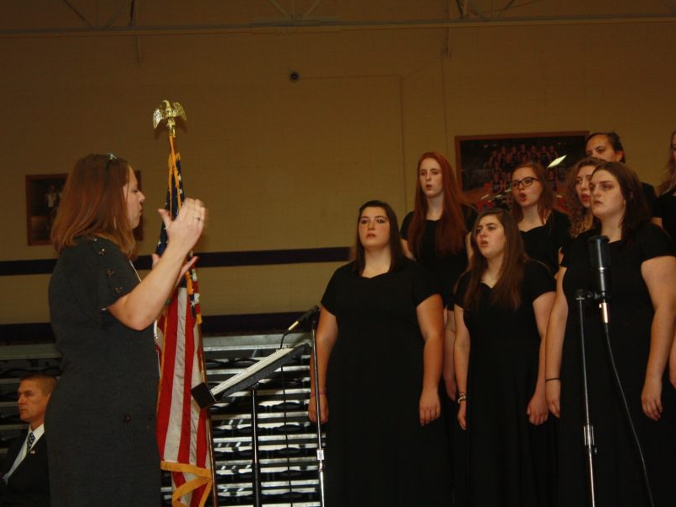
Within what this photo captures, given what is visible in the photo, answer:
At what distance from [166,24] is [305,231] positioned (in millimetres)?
2678

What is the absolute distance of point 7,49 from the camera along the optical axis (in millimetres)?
9362

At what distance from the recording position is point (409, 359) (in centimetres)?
433

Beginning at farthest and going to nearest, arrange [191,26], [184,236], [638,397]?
[191,26]
[638,397]
[184,236]

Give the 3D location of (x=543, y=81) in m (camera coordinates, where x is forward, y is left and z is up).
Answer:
(9.44, -2.26, 1.89)

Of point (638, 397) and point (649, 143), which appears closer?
point (638, 397)

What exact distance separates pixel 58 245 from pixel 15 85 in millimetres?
7692

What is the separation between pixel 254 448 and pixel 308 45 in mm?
6035

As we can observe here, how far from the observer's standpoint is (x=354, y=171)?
9.35 metres

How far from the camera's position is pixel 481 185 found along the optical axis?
365 inches

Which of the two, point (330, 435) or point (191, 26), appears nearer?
point (330, 435)

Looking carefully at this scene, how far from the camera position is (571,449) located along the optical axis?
11.9 feet

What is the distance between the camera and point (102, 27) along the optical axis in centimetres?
820

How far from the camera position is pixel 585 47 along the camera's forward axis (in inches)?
374

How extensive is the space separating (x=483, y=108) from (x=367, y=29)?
1.52 m

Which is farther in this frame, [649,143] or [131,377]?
[649,143]

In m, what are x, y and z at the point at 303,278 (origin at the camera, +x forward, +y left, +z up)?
(9.27, 0.37, -0.27)

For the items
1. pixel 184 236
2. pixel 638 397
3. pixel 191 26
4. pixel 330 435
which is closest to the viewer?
pixel 184 236

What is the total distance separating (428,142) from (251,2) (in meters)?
2.45

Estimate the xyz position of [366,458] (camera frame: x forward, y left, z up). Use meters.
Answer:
(4.26, -0.14, -1.01)

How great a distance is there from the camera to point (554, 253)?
4578 mm

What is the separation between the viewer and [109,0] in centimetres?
929

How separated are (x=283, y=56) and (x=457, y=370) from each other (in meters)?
5.88
